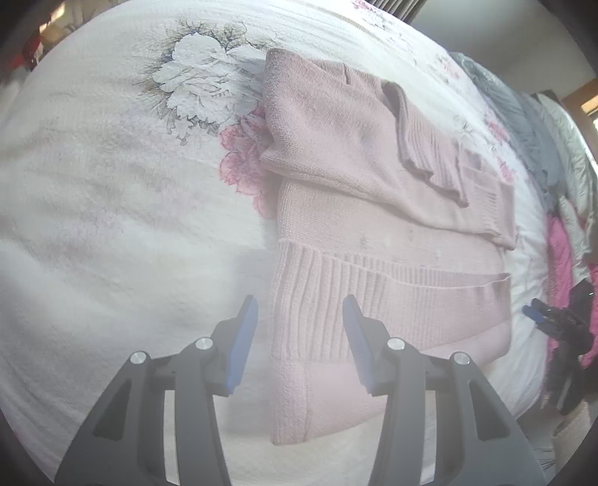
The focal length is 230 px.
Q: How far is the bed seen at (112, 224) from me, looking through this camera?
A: 12.2 centimetres
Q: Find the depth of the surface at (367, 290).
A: 18.2 centimetres
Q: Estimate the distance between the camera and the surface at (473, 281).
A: 27.5 centimetres
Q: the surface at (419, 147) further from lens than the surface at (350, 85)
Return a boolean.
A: true
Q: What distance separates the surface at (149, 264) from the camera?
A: 13.0 centimetres
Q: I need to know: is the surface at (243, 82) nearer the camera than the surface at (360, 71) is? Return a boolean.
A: true
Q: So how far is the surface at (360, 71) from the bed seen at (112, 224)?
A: 32.3 centimetres
